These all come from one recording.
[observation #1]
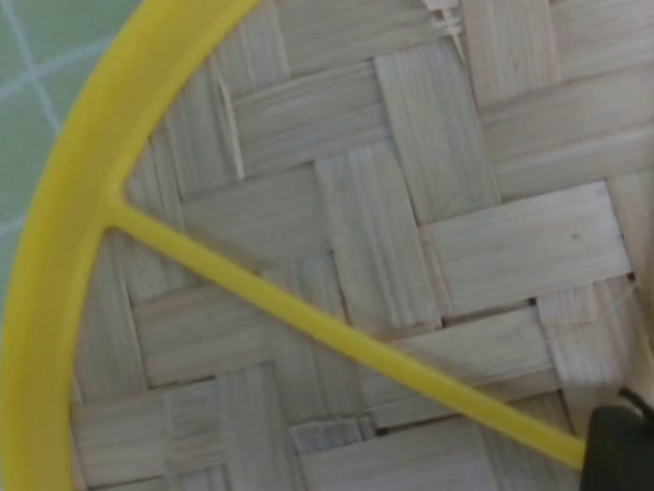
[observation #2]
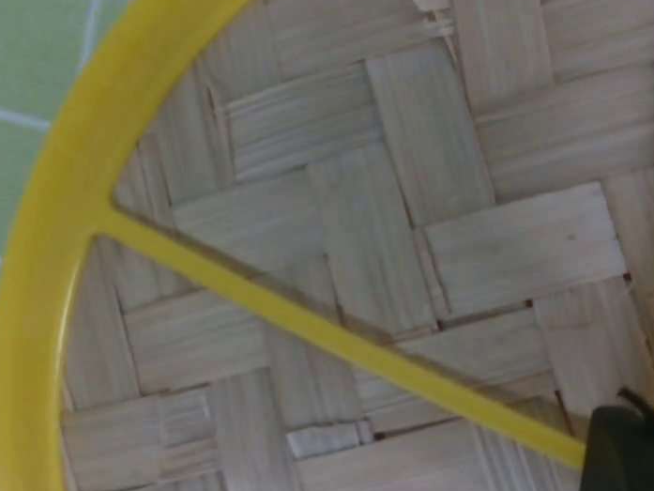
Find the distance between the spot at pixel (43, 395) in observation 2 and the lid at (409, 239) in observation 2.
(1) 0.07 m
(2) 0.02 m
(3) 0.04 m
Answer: 1
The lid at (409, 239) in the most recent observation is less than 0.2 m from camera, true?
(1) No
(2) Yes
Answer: 2
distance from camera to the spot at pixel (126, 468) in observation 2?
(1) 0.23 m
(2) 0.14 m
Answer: 2
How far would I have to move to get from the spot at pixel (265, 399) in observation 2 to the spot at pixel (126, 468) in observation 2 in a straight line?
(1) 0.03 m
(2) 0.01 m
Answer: 1
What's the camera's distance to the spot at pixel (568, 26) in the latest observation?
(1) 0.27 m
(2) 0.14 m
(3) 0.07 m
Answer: 2
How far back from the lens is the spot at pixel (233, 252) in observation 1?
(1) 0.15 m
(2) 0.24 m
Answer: 1
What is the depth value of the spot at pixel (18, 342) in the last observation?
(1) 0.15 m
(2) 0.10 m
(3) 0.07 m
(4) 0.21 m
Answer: 1
